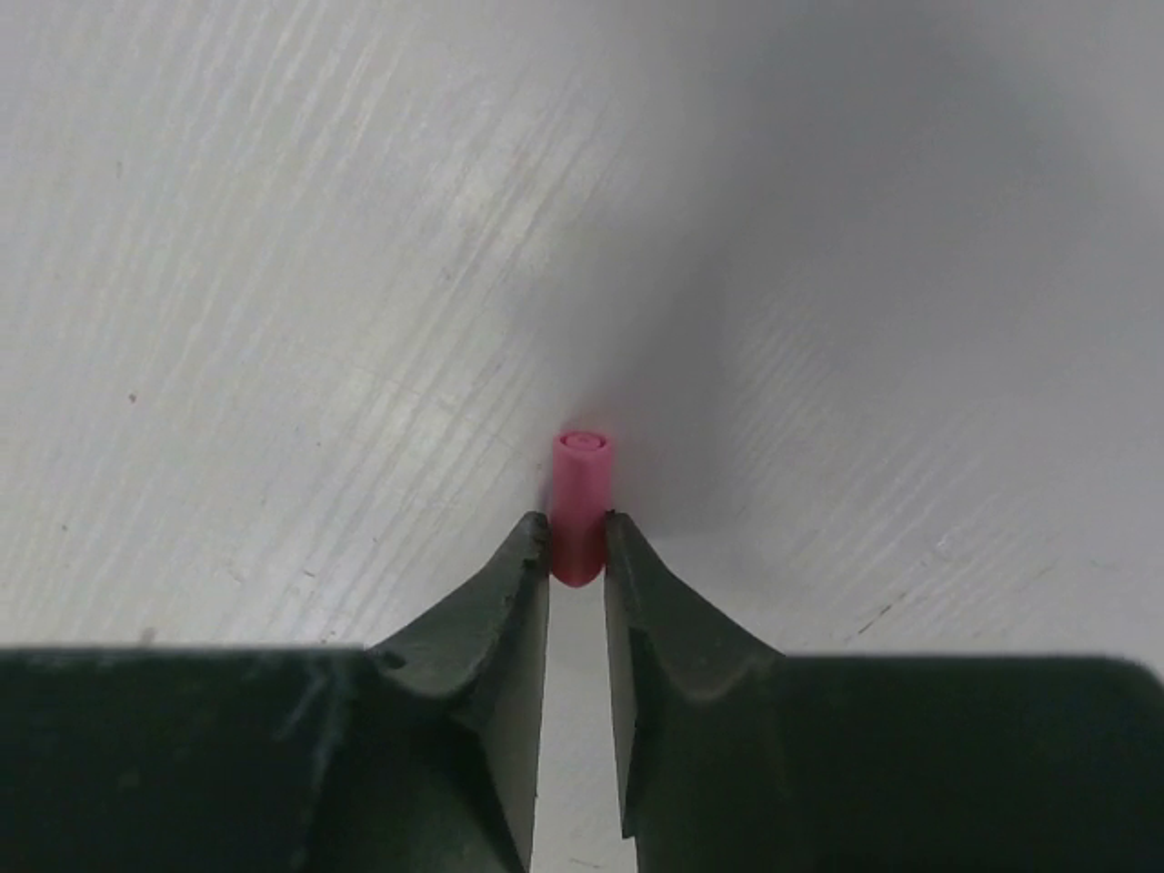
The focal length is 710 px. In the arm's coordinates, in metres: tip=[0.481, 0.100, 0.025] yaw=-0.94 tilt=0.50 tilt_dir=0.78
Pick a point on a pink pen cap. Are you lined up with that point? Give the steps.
Pink pen cap: pixel (582, 477)
Where the gripper would land: (577, 525)
Offset right in the image ~ 0.002 m
Offset up in the image ~ 0.013 m
Image right, in the arm's axes = (cos(yaw), sin(yaw)) = (cos(-0.94), sin(-0.94)) = (0.590, -0.808)
Image up, in the arm's axes = (-sin(yaw), cos(yaw)) = (0.808, 0.590)
Move = offset right * image right + offset up * image up = 0.002 * (0.590, -0.808) + 0.013 * (0.808, 0.590) = (0.012, 0.006) m
Goal = tip + move = (0.481, 0.100) + (0.012, 0.006) = (0.493, 0.106) m
Distance to move = sqrt(0.012**2 + 0.006**2) = 0.013 m
Lined up (within 0.02 m)? 0.013 < 0.02, so yes
